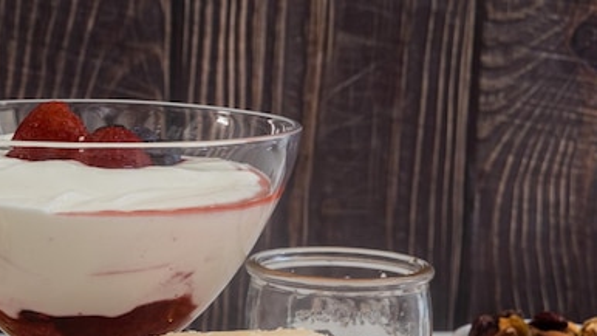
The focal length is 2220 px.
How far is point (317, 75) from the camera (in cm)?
106.8
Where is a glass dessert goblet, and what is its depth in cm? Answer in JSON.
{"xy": [87, 250], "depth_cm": 70.9}
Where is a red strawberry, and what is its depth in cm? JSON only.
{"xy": [48, 130], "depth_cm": 73.5}
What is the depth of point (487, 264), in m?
1.11
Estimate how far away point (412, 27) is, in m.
1.07
